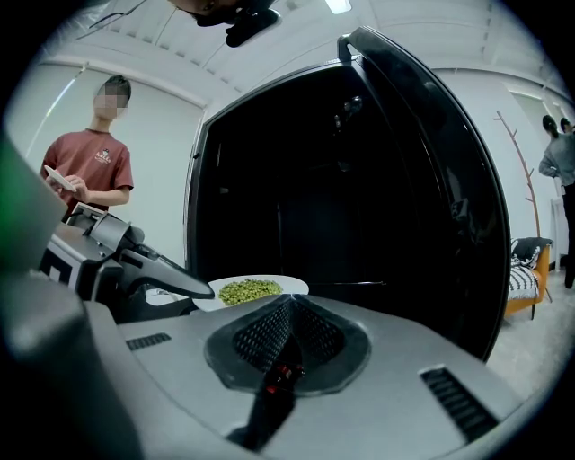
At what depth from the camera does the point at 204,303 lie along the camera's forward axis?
118 mm

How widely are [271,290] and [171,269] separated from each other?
0.127 meters

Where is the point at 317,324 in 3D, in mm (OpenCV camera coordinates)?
(17, 62, 75)

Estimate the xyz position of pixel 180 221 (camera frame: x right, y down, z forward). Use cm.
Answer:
(-106.8, -6.4, 110.6)

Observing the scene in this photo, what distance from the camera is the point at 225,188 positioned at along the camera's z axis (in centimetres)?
27.0

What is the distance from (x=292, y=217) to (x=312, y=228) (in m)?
0.078

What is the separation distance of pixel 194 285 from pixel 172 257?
136.3 cm

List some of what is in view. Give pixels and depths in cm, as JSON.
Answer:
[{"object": "dark fridge", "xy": [360, 198], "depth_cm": 36.1}]

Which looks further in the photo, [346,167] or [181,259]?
[181,259]

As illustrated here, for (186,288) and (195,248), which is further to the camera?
(195,248)

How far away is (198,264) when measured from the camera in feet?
0.664

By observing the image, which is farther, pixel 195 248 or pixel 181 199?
pixel 181 199

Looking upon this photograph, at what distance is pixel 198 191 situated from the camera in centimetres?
21.6

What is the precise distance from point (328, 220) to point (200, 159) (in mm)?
363

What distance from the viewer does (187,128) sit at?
3.675 ft

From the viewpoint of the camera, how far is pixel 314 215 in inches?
16.81

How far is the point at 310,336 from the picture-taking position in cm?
8.1

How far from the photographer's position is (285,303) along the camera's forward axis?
0.315 feet
